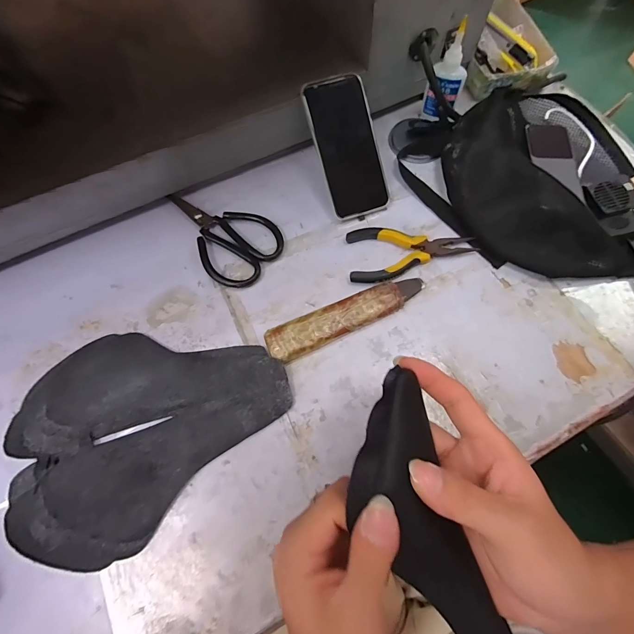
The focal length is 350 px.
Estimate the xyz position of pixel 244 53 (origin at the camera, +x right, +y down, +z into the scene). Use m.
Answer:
(-0.090, -0.334, 0.416)

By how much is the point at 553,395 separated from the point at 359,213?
30.1 centimetres

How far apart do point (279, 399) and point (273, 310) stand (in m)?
0.103

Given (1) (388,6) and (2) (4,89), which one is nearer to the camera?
(1) (388,6)

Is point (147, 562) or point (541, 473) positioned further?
point (541, 473)

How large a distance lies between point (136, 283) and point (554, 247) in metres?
0.502

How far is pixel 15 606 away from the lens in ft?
1.130

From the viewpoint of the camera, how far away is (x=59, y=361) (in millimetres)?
415

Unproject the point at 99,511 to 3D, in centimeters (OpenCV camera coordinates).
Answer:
(-20.3, 18.0, 35.7)

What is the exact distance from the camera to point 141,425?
37.8cm

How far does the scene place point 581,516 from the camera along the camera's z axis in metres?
1.091

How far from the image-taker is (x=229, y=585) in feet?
1.110

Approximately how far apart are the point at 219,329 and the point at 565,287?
409mm

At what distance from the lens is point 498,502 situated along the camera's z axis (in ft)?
0.697

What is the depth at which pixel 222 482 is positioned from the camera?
36.6cm

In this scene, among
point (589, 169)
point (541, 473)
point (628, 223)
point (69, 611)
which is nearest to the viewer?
point (69, 611)

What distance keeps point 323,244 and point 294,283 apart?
64mm

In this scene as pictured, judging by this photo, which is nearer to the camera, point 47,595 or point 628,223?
point 47,595

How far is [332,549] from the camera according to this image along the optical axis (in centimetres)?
22.2

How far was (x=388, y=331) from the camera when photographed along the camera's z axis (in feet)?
1.314

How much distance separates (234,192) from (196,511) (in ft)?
1.211

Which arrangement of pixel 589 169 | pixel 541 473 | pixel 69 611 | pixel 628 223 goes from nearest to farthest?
pixel 69 611 → pixel 628 223 → pixel 589 169 → pixel 541 473

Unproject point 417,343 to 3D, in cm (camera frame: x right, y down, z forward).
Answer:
(11.4, 2.8, 39.6)
